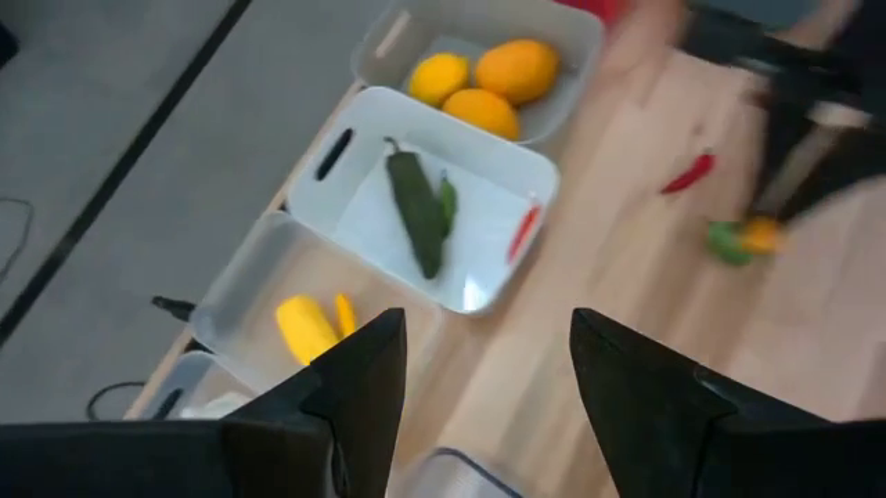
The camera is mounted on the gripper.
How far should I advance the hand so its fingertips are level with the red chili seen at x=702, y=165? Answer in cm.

30.6 centimetres

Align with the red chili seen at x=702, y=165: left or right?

Right

